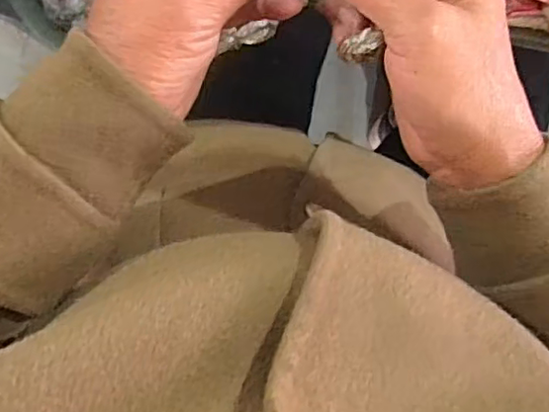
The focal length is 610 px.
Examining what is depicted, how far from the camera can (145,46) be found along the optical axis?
23.5 centimetres

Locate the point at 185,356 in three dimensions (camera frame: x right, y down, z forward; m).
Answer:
(-0.028, 0.047, 0.200)

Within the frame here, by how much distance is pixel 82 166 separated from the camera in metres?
0.251

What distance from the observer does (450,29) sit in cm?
22.1

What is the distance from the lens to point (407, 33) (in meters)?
0.226

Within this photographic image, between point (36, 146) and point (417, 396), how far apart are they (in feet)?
0.551

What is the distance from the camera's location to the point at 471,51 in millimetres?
224

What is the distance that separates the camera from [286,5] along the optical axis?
0.872 feet

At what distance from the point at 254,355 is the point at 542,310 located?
0.128 metres

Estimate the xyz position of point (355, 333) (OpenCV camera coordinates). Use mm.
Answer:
(28, 42, 212)

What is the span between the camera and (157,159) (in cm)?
27.1

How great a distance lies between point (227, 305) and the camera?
210 mm

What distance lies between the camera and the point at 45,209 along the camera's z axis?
0.247 meters

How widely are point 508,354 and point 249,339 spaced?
0.320ft

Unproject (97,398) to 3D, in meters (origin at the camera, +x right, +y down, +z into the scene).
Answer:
(-0.051, 0.055, 0.184)

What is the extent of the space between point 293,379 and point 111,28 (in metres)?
0.151

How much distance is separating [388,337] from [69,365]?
0.342 feet
